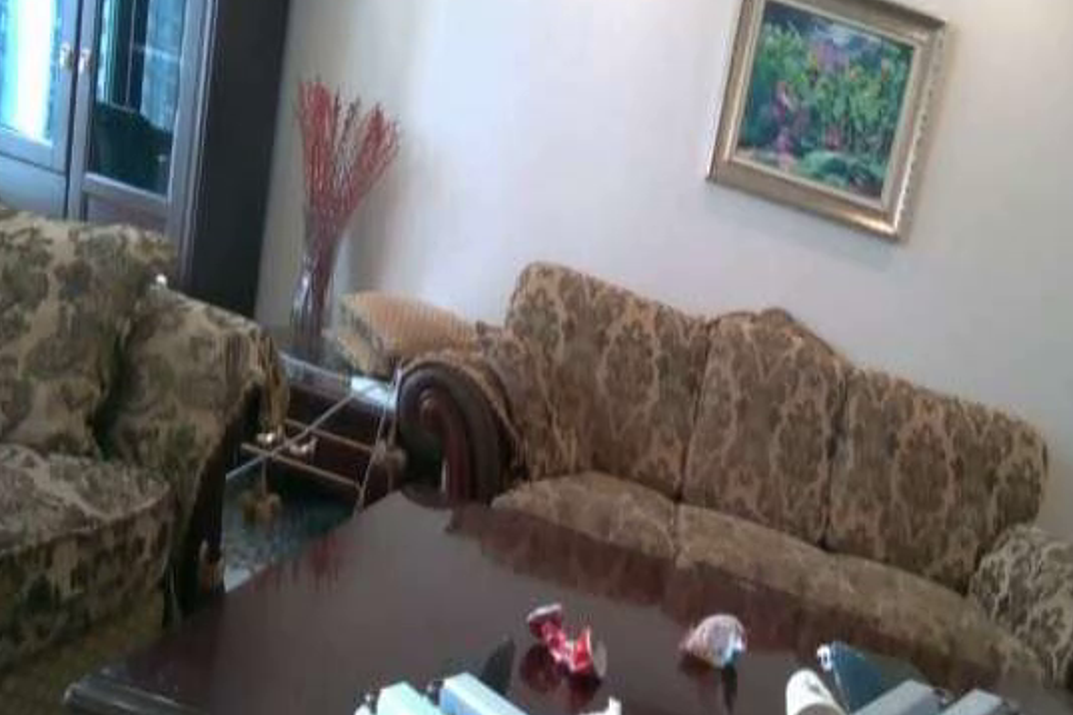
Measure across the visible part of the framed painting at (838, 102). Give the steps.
True size ~ 81.1 cm
Edges: (727, 79), (928, 121)
Apparent size = sqrt((928 - 727)**2 + (121 - 79)**2) = 205 px
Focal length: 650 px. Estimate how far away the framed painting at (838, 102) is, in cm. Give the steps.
Depth = focal length * true size / apparent size = 650 * 81.1 / 205 = 257.1 cm
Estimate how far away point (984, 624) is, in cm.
195.1
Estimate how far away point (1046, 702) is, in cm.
132.6
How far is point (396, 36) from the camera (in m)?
2.691
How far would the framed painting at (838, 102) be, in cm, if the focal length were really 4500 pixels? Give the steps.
Depth = focal length * true size / apparent size = 4500 * 81.1 / 205 = 1780.2 cm
